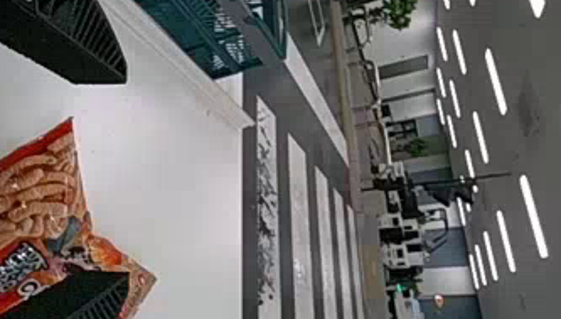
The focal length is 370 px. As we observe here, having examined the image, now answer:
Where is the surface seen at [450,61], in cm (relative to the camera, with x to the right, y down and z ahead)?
(448.2, -257.8, 999.6)

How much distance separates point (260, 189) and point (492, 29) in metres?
5.663

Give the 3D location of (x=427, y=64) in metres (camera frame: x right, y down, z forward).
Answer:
(4.839, -3.122, 12.507)

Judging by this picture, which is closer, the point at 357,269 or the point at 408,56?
the point at 357,269

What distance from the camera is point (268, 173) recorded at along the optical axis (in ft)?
9.895

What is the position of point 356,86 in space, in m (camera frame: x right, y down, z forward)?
(1.686, -1.621, 8.389)

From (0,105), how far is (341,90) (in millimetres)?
7289

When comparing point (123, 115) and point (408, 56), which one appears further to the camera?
point (408, 56)

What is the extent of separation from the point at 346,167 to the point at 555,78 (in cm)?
314.0

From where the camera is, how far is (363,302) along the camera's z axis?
6.047 m

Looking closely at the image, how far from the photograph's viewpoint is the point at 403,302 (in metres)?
8.343

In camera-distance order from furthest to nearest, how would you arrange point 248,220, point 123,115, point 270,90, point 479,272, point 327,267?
point 479,272 → point 327,267 → point 270,90 → point 248,220 → point 123,115

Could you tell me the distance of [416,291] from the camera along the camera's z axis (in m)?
9.066

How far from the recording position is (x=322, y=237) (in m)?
4.264

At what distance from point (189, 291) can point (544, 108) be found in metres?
5.475

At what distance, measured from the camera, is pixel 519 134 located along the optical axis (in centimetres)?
585.6

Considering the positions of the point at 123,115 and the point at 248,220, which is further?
the point at 248,220

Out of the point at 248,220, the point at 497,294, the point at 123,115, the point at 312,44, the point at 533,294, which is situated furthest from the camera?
the point at 497,294

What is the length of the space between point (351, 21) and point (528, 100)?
15.397 ft

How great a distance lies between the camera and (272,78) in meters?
3.493

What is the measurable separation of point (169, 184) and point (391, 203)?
9.062m

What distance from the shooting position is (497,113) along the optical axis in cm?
689.1

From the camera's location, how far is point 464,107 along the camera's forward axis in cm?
963.3
